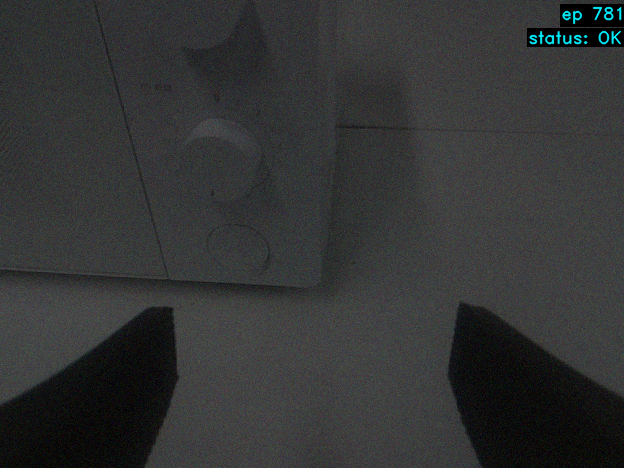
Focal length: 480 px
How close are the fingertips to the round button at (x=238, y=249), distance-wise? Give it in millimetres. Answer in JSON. {"estimate_mm": 166}
